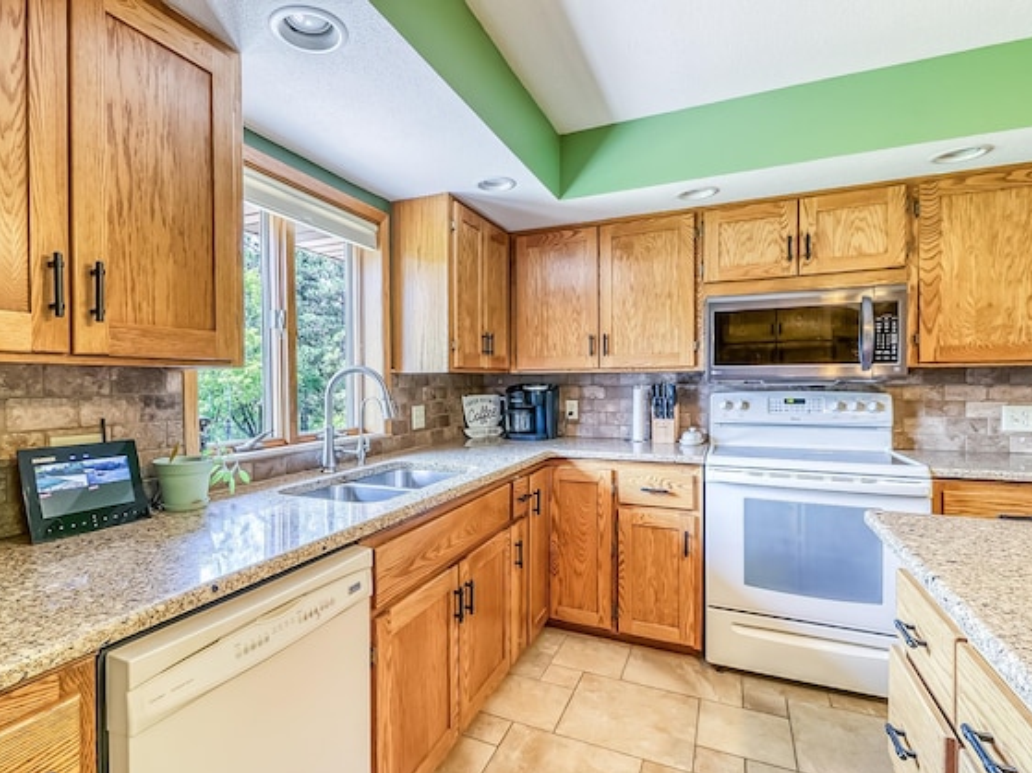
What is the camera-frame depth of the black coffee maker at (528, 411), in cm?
305.1
